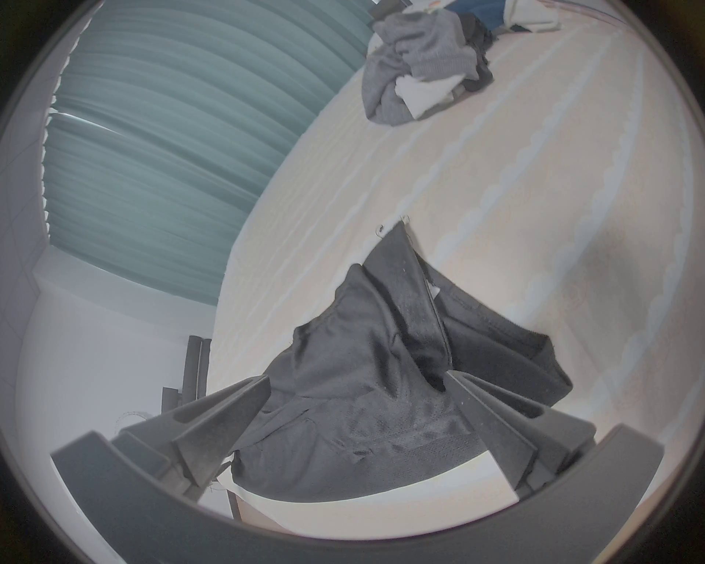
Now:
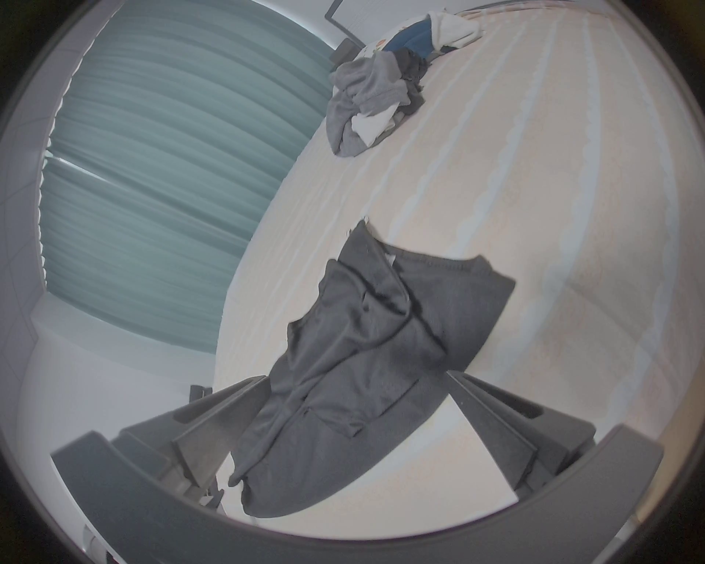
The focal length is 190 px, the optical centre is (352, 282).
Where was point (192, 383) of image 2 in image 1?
[191, 333]
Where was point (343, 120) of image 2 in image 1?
[385, 79]
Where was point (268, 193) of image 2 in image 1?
[283, 147]
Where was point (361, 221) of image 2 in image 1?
[400, 224]
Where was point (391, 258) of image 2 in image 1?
[434, 289]
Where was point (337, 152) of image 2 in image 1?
[371, 116]
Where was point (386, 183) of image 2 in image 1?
[437, 175]
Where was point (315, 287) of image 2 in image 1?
[330, 287]
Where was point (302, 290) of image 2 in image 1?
[313, 281]
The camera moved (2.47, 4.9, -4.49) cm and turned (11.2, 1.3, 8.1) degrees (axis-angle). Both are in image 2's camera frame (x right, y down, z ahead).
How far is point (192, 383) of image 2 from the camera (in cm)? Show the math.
Match in image 1: (191, 333)
Lens distortion: too large to triangulate
Depth by eye: about 160.0 cm
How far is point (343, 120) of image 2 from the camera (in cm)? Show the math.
Match in image 1: (385, 79)
Lens distortion: too large to triangulate
Depth by eye: about 32.3 cm
